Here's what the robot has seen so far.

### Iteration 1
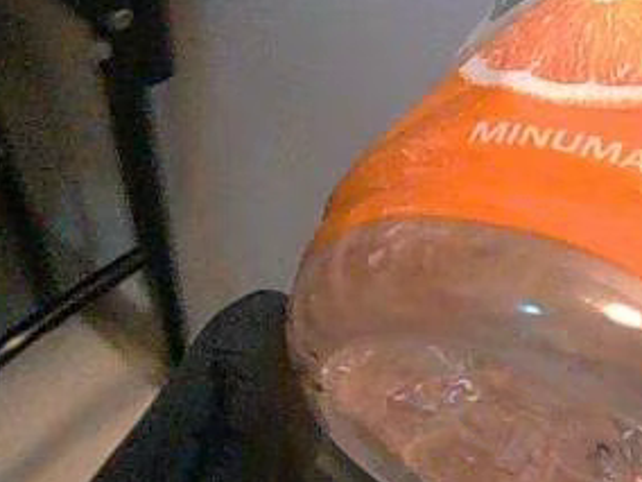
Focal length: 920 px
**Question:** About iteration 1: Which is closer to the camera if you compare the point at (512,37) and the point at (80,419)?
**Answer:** point at (512,37)

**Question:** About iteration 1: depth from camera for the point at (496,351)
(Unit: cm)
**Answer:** 6.9


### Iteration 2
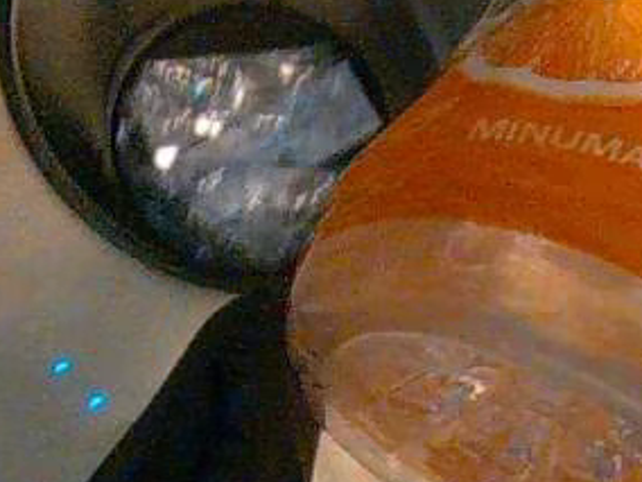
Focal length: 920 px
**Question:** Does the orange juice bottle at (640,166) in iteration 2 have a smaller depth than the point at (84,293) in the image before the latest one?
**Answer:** yes

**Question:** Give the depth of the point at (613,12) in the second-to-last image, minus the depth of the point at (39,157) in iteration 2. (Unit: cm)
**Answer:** -40.1

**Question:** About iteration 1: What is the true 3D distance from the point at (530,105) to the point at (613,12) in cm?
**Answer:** 1.6

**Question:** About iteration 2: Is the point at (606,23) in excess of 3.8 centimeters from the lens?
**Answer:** yes

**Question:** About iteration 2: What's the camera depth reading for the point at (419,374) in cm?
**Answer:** 7.7

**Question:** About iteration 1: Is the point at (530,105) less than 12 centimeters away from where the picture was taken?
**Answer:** yes

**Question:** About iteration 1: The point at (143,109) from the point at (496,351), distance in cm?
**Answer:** 59.1

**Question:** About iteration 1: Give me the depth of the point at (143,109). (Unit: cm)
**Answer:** 63.8

